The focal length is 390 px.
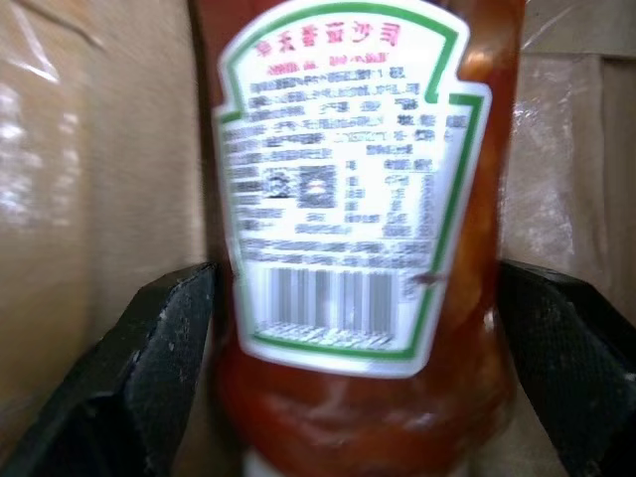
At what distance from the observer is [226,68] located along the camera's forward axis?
80 mm

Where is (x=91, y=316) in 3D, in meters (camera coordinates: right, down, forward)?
(-0.049, 0.017, 0.085)

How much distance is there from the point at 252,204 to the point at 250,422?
0.154 ft

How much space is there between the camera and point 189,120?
9.8cm

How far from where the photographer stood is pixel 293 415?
7.9 centimetres

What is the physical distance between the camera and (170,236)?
0.316 feet

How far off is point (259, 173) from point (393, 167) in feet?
0.088

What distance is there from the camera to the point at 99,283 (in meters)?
0.087

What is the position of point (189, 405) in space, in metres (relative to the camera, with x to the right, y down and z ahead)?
(-0.025, 0.033, 0.077)

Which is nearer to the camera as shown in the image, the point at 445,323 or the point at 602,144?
the point at 445,323

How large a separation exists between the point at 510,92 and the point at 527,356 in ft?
0.179

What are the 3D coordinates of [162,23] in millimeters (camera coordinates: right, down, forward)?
(-37, -52, 94)

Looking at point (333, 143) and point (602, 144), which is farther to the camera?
point (602, 144)

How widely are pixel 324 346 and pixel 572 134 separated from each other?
0.308 feet

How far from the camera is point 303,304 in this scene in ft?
0.254

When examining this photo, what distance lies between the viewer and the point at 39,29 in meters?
0.076

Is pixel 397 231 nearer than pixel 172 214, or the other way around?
pixel 397 231

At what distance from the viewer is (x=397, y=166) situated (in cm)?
7.1

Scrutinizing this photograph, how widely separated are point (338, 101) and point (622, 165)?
0.299ft

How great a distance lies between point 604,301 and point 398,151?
0.046 meters

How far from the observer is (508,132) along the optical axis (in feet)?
0.252
